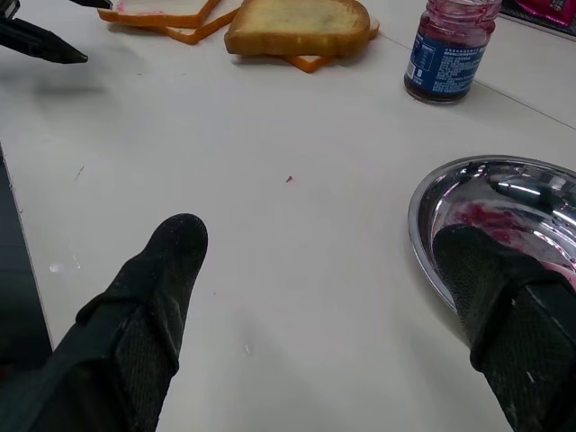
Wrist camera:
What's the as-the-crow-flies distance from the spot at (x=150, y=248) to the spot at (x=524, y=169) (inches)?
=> roughly 9.2 inches
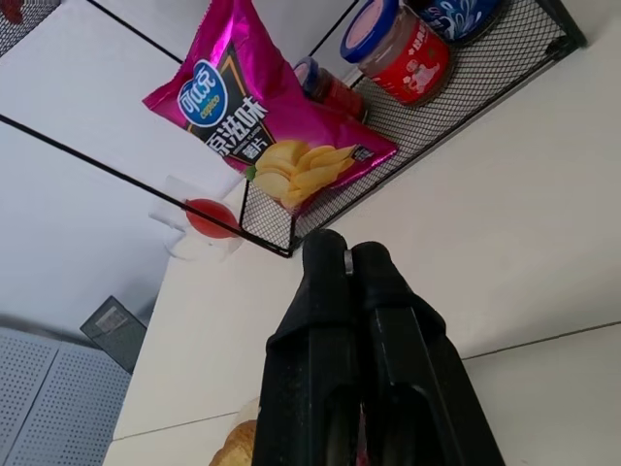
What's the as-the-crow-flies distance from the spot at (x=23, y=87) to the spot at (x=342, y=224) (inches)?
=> roughly 20.0 inches
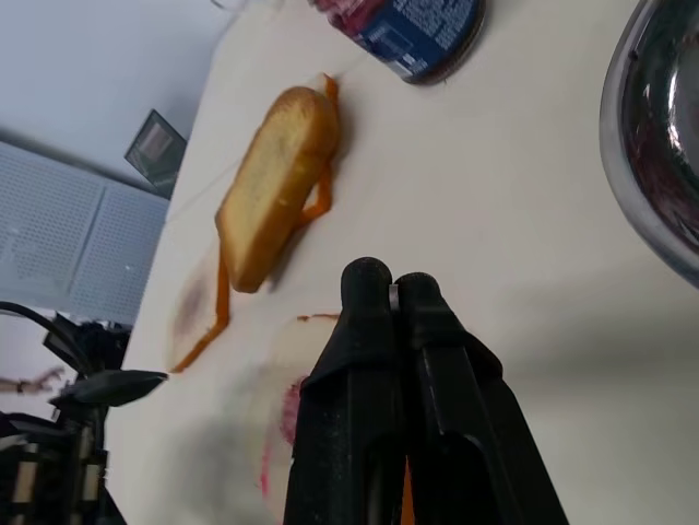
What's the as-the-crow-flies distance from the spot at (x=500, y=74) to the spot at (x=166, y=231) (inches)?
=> roughly 24.3 inches
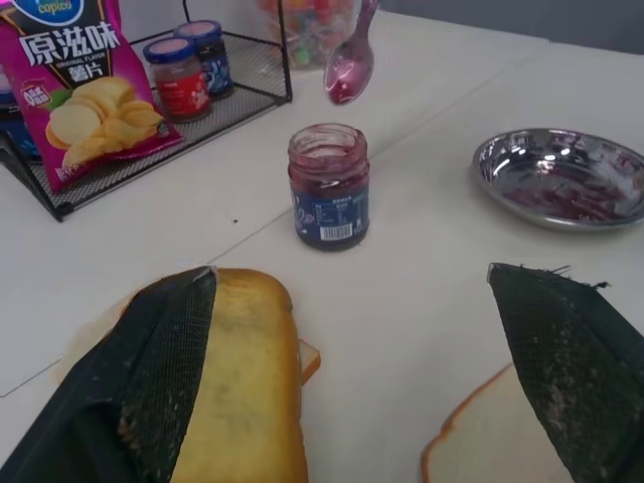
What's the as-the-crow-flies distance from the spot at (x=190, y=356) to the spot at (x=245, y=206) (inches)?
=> roughly 10.7 inches
